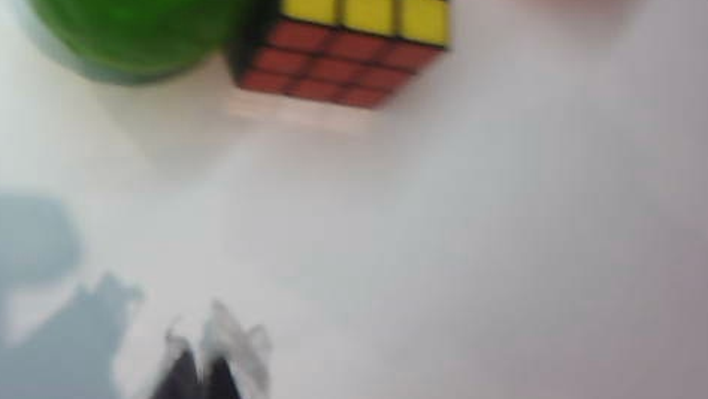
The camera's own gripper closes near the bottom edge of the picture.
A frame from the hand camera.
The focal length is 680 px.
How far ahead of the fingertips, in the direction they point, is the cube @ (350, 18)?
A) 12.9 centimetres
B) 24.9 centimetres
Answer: A
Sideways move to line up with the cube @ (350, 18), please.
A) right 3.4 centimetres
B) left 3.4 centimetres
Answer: A
